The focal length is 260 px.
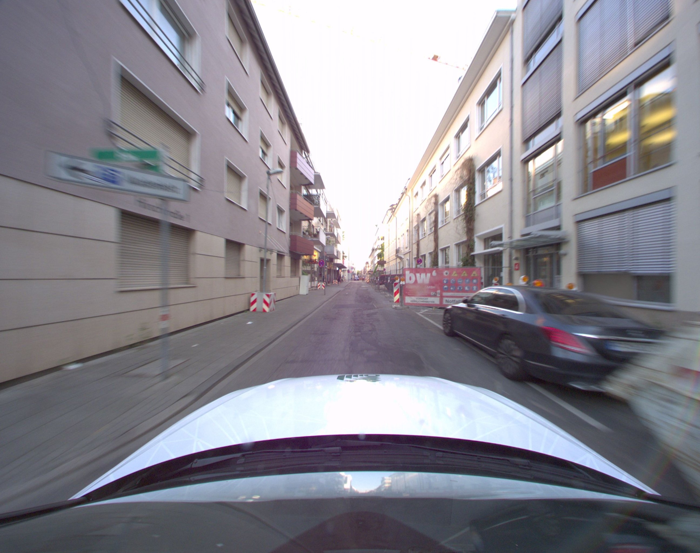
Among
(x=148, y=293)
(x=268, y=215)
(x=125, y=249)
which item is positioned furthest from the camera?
(x=268, y=215)

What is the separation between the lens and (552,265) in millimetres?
9574

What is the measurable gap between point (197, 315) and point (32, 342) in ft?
12.4

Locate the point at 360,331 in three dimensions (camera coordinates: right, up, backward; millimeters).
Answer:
(153, -1594, -7542)

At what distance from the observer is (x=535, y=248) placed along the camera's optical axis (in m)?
10.8

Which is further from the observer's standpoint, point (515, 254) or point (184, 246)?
point (515, 254)

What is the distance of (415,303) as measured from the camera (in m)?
12.4

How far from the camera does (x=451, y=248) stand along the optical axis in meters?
19.9

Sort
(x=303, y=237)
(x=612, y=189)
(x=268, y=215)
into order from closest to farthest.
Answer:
(x=612, y=189) → (x=268, y=215) → (x=303, y=237)

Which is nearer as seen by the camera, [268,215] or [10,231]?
[10,231]

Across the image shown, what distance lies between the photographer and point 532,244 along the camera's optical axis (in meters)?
10.2

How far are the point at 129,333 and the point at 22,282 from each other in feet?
6.65

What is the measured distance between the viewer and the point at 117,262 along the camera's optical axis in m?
4.98

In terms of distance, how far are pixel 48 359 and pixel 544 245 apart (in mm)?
12968

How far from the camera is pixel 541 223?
10219 millimetres

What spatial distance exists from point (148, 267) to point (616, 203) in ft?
39.3

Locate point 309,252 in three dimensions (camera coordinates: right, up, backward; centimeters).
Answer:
(-341, 169, -1950)

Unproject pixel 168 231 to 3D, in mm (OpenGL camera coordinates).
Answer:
(-4748, 1084, -6686)

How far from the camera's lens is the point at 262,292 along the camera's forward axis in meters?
11.2

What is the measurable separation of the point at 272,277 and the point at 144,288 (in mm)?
8501

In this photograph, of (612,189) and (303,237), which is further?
(303,237)

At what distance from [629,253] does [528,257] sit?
438 cm

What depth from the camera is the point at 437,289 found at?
12087 millimetres
